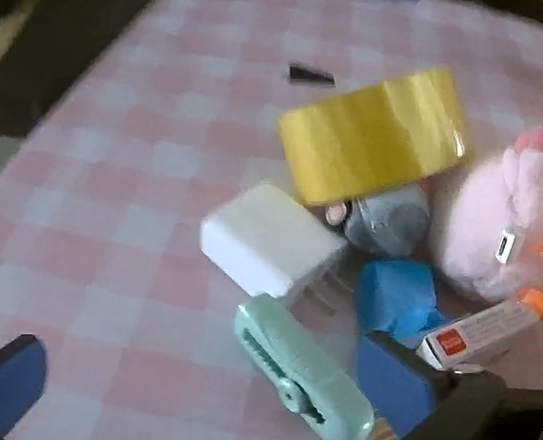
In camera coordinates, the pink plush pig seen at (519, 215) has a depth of 20cm.
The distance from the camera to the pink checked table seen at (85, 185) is 28cm.
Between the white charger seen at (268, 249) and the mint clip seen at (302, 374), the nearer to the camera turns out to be the mint clip.
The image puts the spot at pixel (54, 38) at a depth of 35cm.
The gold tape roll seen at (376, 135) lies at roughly 22cm from the camera.
